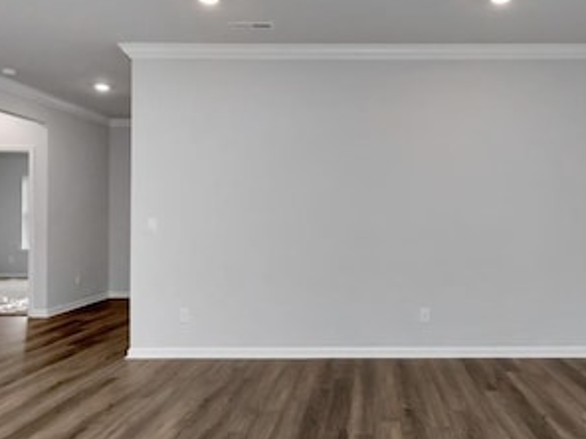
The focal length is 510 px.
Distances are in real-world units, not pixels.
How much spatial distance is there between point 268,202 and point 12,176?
8917mm

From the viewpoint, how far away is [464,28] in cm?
383

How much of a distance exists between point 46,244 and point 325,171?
4116mm

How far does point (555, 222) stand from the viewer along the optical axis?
165 inches

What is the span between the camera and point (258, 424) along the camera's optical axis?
3106mm

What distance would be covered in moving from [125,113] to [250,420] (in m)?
5.79

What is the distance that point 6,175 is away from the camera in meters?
11.6

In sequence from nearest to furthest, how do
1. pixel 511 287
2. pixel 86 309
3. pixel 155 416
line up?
pixel 155 416, pixel 511 287, pixel 86 309

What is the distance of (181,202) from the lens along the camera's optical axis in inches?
184

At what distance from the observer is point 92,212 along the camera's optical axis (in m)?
7.89

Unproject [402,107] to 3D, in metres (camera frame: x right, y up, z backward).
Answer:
(0.99, 0.99, -4.41)

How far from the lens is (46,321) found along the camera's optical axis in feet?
21.8

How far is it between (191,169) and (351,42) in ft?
5.79

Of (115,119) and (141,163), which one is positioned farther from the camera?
(115,119)

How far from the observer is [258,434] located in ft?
9.72

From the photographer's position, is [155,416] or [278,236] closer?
[155,416]

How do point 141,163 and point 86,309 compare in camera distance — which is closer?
point 141,163

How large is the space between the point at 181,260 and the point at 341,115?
188 centimetres

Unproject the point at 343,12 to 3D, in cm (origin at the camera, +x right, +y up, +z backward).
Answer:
(39, 149, -367)

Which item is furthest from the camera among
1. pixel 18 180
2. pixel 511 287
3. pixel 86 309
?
pixel 18 180

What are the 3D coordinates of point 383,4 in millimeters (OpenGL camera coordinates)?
(643, 1490, -3483)

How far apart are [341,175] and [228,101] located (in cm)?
118

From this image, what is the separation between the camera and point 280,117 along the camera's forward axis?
4.56m
